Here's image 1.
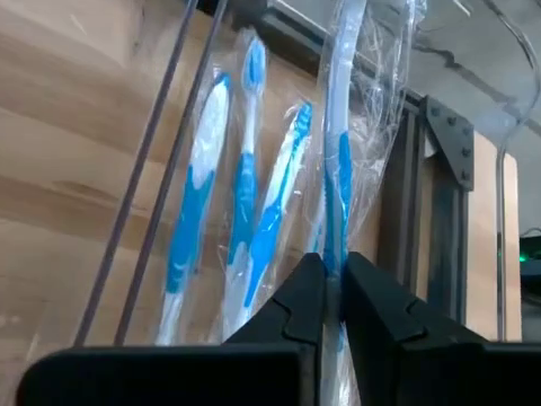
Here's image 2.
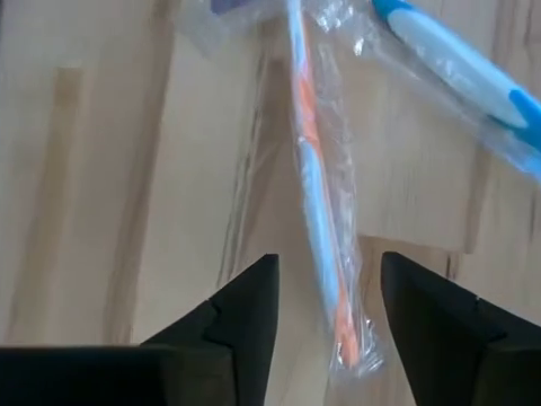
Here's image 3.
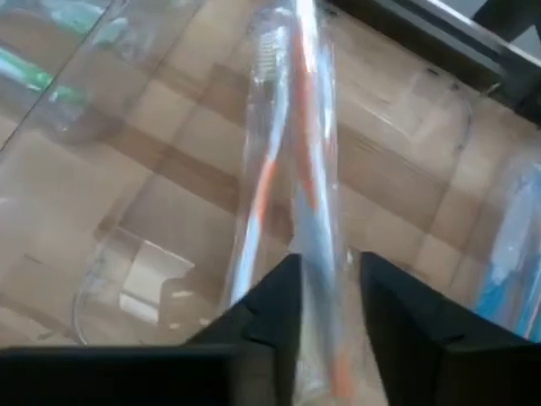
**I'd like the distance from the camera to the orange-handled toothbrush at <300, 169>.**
188 millimeters.

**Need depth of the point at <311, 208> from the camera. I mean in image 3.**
178 millimeters.

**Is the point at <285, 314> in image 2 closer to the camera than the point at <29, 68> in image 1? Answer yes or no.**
Yes.

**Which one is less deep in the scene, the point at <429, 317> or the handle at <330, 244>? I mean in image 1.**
The point at <429, 317>.

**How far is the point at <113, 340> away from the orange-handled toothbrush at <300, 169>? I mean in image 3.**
123 millimeters.

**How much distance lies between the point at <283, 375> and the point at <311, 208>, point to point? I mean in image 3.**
117 millimeters.

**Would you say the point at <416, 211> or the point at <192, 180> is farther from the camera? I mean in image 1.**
The point at <416, 211>.

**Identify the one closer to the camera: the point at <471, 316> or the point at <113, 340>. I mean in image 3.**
The point at <471, 316>.

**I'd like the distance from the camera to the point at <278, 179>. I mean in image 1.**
203 millimeters.

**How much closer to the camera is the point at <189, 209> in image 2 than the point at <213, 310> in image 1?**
29 millimeters.

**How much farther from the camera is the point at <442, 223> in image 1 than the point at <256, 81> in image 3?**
63 millimeters.

